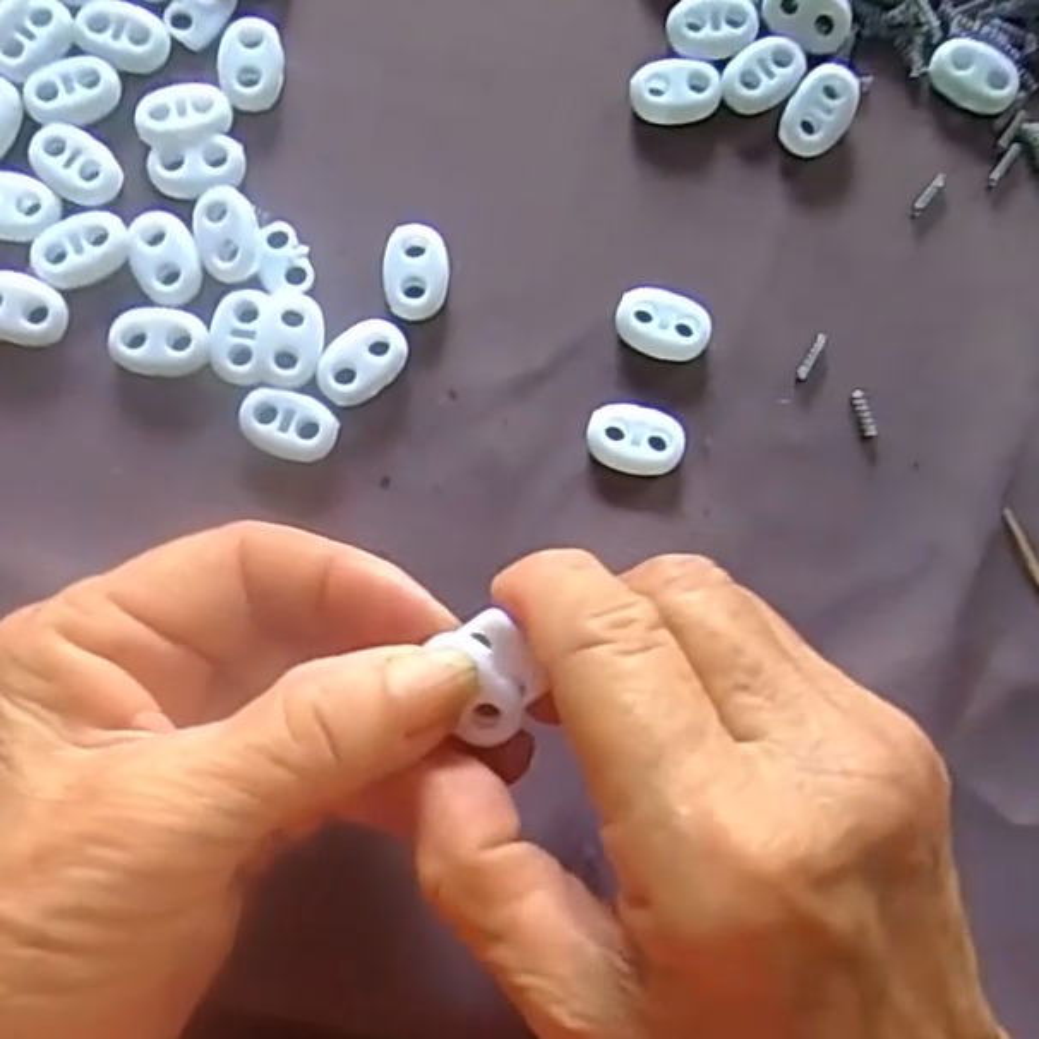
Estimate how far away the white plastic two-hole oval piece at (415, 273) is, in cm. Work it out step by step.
Edge pixels: (415, 223), (415, 322)
Real span: about 2.4 cm
Apparent span = 322 - 223 = 99 px
Focal length: about 1040 px
Distance = focal length * real span / apparent span = 1040 * 2.4 / 99 = 25.2 cm
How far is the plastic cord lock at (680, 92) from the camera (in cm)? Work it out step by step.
Edge pixels: (628, 92), (721, 92)
Real span: about 2.3 cm
Apparent span = 721 - 628 = 93 px
Distance = focal length * real span / apparent span = 1040 * 2.3 / 93 = 25.7 cm
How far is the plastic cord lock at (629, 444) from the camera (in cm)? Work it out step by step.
Edge pixels: (585, 439), (686, 439)
Real span: about 2.4 cm
Apparent span = 686 - 585 = 101 px
Distance = focal length * real span / apparent span = 1040 * 2.4 / 101 = 24.7 cm
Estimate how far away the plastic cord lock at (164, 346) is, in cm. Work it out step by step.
Edge pixels: (107, 343), (209, 343)
Real span: about 2.4 cm
Apparent span = 209 - 107 = 102 px
Distance = focal length * real span / apparent span = 1040 * 2.4 / 102 = 24.5 cm
